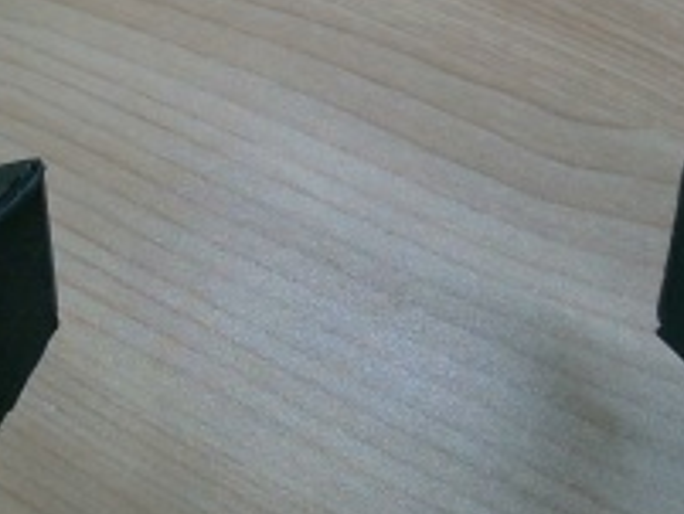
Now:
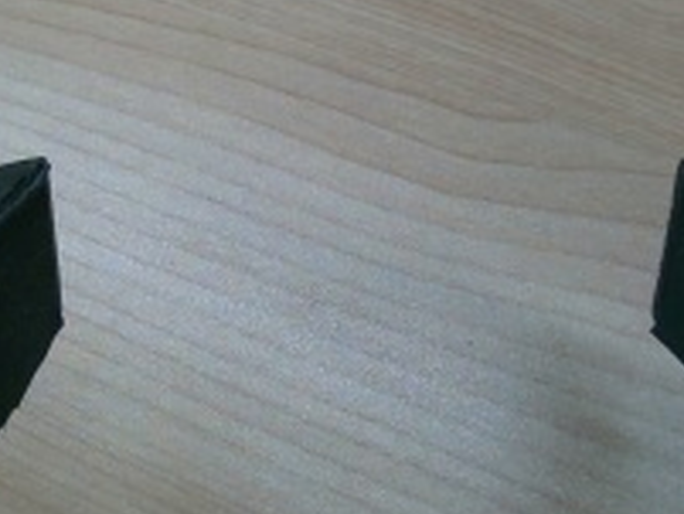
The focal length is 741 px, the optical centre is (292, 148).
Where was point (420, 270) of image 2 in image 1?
[510, 276]
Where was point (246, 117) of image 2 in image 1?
[331, 103]
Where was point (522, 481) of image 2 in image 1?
[613, 504]
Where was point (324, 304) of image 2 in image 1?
[410, 304]
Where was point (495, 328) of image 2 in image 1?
[588, 342]
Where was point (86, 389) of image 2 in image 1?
[160, 374]
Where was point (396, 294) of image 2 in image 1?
[485, 299]
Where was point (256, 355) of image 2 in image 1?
[338, 352]
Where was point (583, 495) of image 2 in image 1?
out of view
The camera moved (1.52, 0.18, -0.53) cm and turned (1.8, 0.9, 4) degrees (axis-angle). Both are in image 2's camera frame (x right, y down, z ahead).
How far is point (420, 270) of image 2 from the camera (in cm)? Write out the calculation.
In image 1: (510, 276)
Lens distortion: small
Corrected for the turn = (510, 276) rotated by (-1.8, -0.9, -4) degrees = (508, 284)
Shift in x = 508 - 420 = 88 px
Pixels from centre = 508 - 292 = 216 px
Depth = (focal length * move right - pixels from centre * move ahead) / shift = (741 * 1.52 - 216 * (-0.53)) / 88 = (1126.32 - (-114.48)) / 88 = 1240.8 / 88 = 14.1 cm
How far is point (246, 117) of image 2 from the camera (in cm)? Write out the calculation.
In image 1: (331, 103)
Lens distortion: small
Corrected for the turn = (331, 103) rotated by (-1.8, -0.9, -4) degrees = (317, 124)
Shift in x = 317 - 246 = 71 px
Pixels from centre = 317 - 292 = 25 px
Depth = (focal length * move right - pixels from centre * move ahead) / shift = (741 * 1.52 - 25 * (-0.53)) / 71 = (1126.32 - (-13.25)) / 71 = 1139.57 / 71 = 16.1 cm
